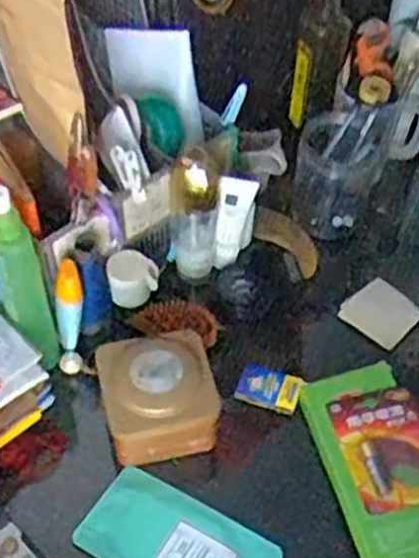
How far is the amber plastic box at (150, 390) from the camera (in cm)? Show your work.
Endpoints: (147, 336), (174, 460)
Actual size ≈ 11.3 cm
Apparent size = √((174 − 147)² + (460 − 336)²) = 127 px
Focal length ≈ 780 px
Depth = focal length × actual size ÷ apparent size = 780 × 11.3 ÷ 127 = 69.4 cm
